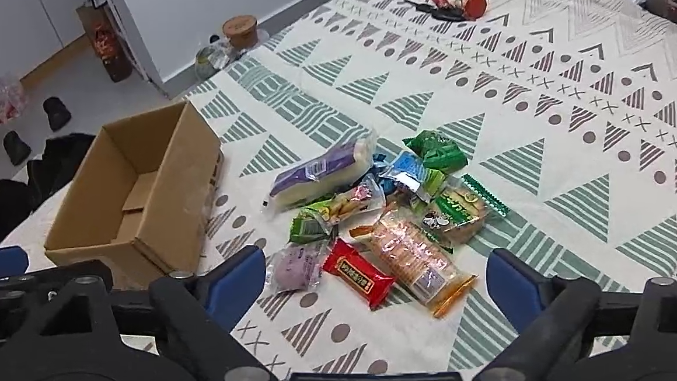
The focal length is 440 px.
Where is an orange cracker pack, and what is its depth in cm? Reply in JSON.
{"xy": [414, 257], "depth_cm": 34.5}
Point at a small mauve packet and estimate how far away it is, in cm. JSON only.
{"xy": [297, 269], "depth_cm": 36.4}
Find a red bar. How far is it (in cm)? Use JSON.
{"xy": [358, 273], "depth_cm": 35.8}
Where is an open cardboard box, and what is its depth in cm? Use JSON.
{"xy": [136, 190], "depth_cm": 53.0}
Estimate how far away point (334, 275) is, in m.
0.378
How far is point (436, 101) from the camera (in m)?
0.544
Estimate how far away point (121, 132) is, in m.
0.504
